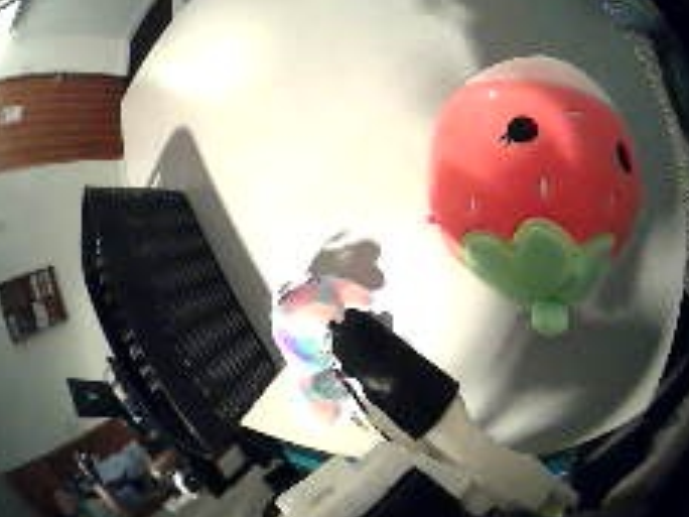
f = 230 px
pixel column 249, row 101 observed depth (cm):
20.0
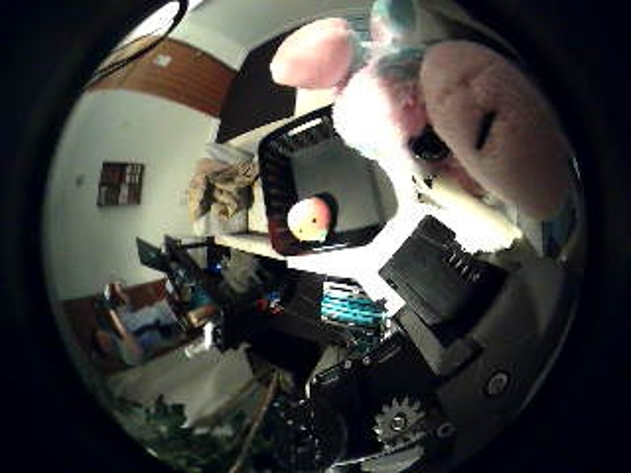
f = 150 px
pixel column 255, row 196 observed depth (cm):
104.2
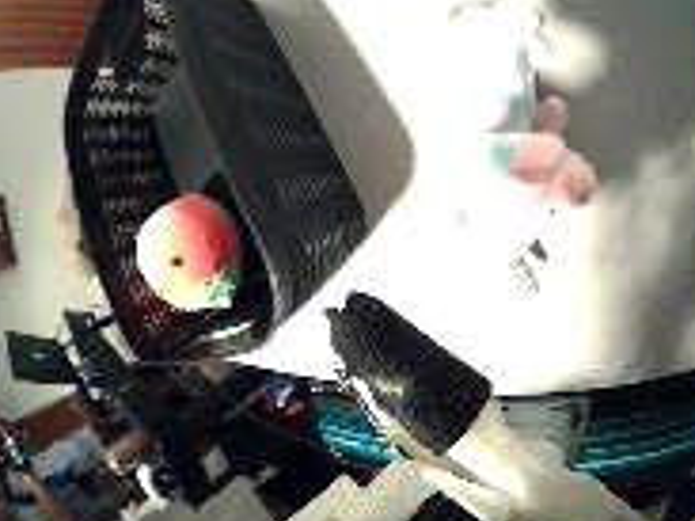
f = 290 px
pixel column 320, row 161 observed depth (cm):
20.8
